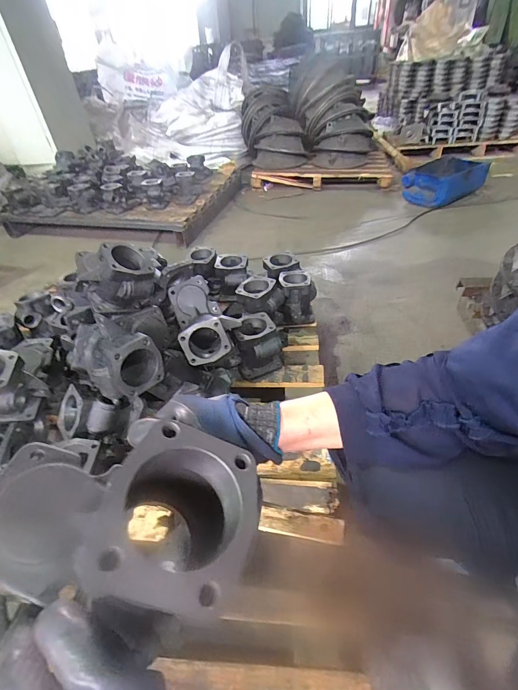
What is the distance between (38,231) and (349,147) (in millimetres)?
1863

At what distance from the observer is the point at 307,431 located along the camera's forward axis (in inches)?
11.89

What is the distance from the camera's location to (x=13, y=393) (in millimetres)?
637

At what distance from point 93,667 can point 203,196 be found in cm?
208.3

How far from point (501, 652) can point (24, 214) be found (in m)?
2.406

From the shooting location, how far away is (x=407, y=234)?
1660 millimetres

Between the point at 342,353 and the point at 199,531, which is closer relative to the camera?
the point at 199,531

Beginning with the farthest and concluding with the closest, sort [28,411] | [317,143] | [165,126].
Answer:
[165,126] → [317,143] → [28,411]

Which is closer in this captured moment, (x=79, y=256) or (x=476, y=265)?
(x=79, y=256)

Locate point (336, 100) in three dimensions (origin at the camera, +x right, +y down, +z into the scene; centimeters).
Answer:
(42.9, -135.7, 184.9)

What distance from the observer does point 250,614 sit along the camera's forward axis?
1.681 ft

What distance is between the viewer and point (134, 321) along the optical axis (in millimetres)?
704

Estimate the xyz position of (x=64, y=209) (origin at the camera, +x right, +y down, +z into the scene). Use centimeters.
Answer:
(-103.3, -72.2, 177.1)

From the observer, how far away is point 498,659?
1.664ft

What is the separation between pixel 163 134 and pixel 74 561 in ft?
8.824

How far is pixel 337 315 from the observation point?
1248 millimetres

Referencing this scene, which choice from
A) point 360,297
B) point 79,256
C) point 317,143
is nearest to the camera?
point 79,256

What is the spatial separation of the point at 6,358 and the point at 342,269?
1.251 metres

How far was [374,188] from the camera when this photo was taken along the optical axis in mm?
2010

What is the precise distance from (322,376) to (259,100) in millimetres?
1976

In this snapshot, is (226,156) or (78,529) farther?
(226,156)

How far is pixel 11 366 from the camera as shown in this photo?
64.4 cm

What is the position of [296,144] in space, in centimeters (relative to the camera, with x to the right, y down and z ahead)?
(23.5, -126.0, 209.2)
